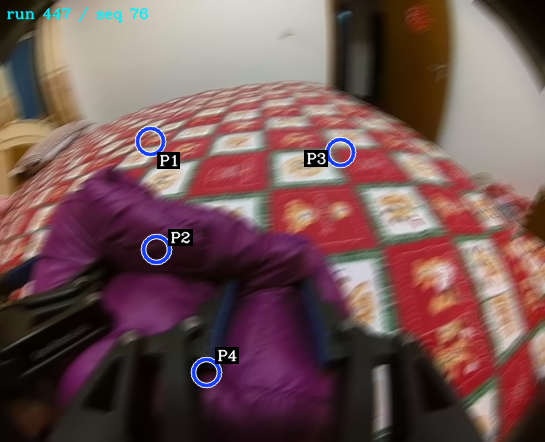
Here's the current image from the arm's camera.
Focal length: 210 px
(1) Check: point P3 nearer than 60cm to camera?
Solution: Yes.
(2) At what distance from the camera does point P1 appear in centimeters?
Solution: 38.3cm.
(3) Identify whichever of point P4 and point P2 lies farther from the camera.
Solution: Point P2.
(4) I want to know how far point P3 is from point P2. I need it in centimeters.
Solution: 28.0cm.
